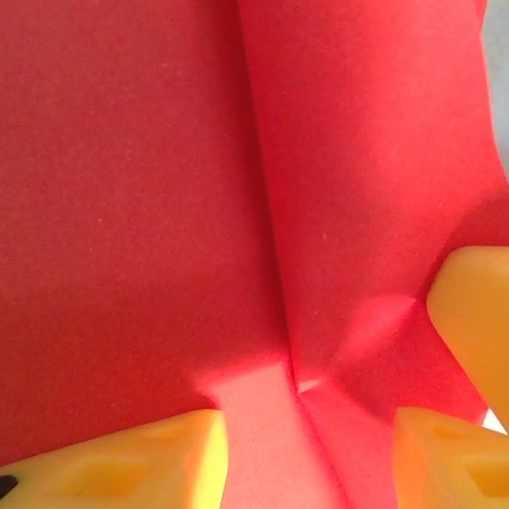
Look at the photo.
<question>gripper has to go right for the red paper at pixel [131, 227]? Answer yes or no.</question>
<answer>no</answer>
